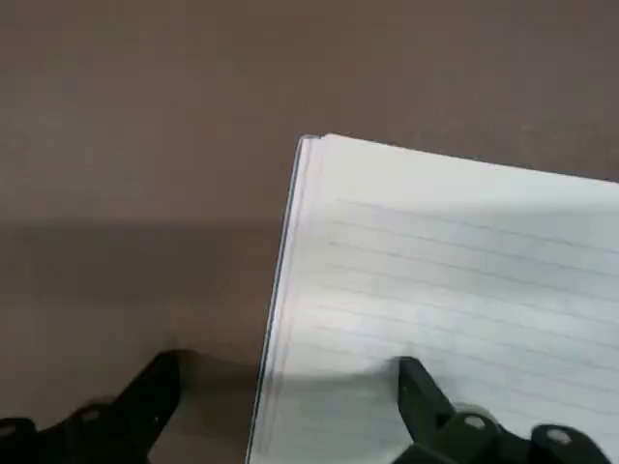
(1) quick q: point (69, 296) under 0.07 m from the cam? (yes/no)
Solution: no
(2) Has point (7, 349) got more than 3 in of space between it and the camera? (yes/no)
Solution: yes
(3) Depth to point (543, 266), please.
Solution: about 13.4 cm
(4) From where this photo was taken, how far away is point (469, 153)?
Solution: about 13.7 cm
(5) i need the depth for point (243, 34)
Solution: about 13.7 cm
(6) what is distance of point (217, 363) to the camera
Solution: about 14.5 cm
